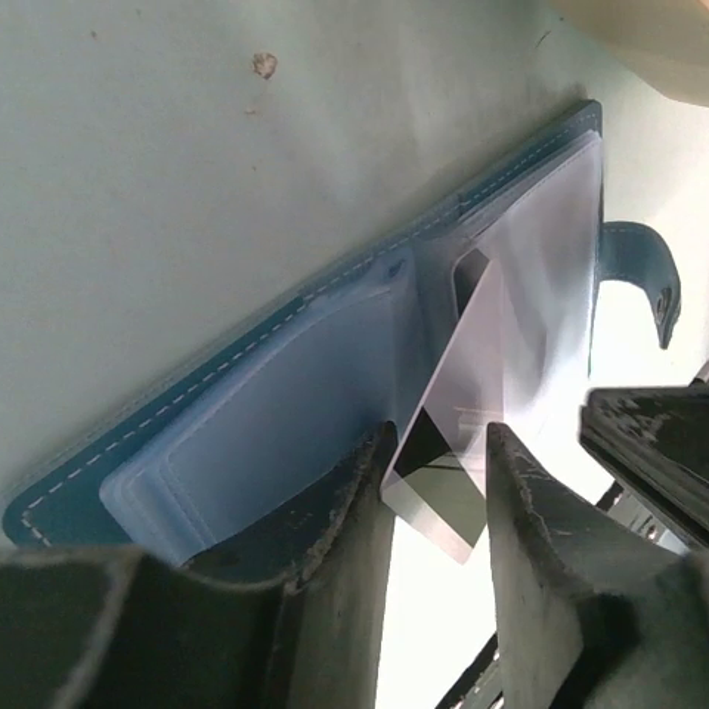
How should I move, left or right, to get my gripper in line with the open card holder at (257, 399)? left
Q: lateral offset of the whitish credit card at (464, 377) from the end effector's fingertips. 0.007 metres right
